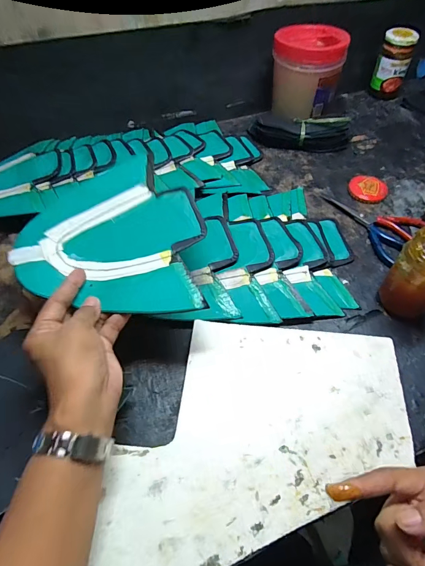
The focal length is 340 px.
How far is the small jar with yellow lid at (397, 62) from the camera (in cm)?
67.8
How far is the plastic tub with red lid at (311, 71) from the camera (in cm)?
61.4
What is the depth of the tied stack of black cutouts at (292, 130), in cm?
60.2
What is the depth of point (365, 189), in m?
0.539
